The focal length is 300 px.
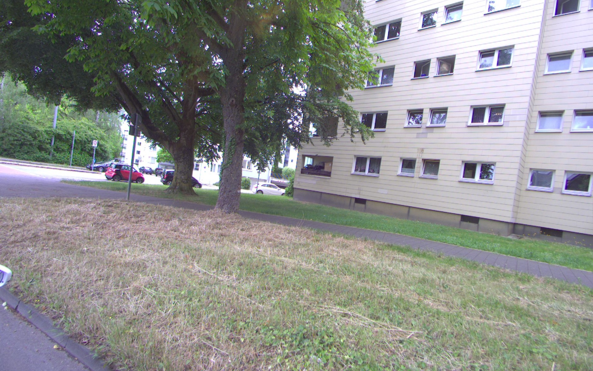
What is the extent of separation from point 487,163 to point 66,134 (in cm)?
4384

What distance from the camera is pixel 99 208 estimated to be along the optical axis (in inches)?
299

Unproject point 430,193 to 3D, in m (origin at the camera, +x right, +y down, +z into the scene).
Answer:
(6.97, 0.00, 16.02)

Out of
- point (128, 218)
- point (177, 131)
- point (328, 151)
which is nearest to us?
point (128, 218)

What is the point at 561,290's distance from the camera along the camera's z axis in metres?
5.20

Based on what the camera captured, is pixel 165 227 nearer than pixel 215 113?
Yes

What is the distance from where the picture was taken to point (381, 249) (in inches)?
271

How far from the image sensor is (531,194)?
14.4 metres

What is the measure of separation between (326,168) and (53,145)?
35.0 m

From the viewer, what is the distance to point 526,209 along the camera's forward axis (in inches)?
569

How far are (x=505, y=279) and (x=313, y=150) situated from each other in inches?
658

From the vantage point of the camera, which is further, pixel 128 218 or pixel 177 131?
pixel 177 131

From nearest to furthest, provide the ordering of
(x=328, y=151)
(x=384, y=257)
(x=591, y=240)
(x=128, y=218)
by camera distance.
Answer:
1. (x=384, y=257)
2. (x=128, y=218)
3. (x=591, y=240)
4. (x=328, y=151)

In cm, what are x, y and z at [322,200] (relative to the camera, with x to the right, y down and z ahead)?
(171, 46, 2078)

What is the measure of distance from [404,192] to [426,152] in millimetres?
2387

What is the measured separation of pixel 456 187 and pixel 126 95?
16.1 metres

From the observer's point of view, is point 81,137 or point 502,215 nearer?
point 502,215

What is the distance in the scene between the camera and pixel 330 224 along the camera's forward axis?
1109 centimetres

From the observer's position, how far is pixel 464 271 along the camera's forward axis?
5683 millimetres

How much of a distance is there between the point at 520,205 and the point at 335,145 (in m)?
10.6

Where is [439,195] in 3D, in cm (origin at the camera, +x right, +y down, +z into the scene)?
(728, 10, 1572)

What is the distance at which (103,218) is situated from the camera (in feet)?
21.4

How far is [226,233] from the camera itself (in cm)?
614
